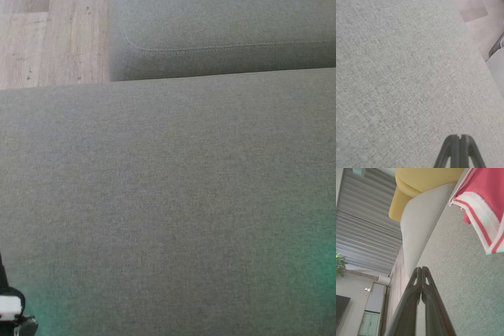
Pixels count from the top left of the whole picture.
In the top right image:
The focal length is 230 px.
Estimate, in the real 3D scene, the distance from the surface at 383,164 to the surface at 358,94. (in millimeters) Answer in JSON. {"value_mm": 46}
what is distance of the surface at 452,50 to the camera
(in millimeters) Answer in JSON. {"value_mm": 281}
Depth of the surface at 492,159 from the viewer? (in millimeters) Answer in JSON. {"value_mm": 241}
